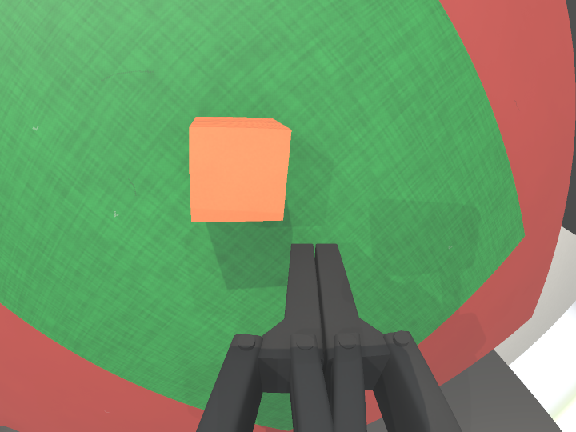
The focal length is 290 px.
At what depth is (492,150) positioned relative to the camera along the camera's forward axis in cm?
14.2

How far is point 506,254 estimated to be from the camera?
0.192 m

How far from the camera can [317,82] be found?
0.347 ft

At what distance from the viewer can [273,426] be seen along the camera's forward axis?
21.6 centimetres

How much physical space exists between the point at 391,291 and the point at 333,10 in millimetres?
153

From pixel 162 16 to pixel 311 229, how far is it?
10.9cm

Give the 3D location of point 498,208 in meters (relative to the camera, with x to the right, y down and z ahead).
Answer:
(0.144, -0.005, 0.164)

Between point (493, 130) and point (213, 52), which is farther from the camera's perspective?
point (493, 130)

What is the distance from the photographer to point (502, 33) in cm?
11.3

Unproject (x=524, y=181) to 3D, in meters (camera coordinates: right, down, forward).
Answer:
(0.174, -0.026, 0.165)

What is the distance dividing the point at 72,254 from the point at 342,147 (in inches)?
5.21

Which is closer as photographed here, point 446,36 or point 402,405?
point 402,405

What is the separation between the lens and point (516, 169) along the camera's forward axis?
0.517 ft

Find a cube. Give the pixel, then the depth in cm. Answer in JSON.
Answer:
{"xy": [238, 169], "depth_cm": 8.4}

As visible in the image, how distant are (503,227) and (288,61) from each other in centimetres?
18.8

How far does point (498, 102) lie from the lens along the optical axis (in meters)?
0.132

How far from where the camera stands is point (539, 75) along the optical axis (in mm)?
130
